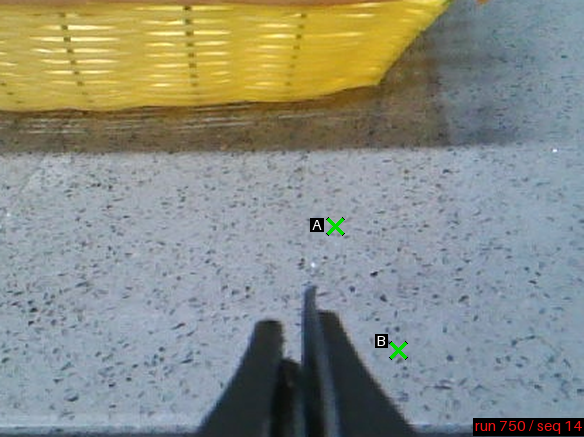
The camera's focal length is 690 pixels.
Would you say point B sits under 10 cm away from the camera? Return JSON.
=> {"value": false}
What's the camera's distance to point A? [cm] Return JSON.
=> {"value_cm": 24.3}
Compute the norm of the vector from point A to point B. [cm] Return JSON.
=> {"value_cm": 5.9}
